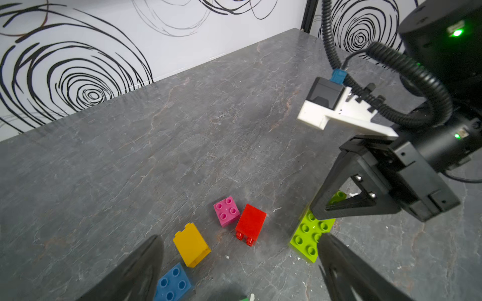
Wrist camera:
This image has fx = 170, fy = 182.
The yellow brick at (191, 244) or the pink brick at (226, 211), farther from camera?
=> The pink brick is deeper.
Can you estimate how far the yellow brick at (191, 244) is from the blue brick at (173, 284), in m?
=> About 0.045 m.
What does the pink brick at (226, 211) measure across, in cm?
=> I'd put it at 3.2 cm.
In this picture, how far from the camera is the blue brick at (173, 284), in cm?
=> Roughly 20.8 cm from the viewpoint.
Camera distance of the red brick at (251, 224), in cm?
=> Roughly 23.6 cm.
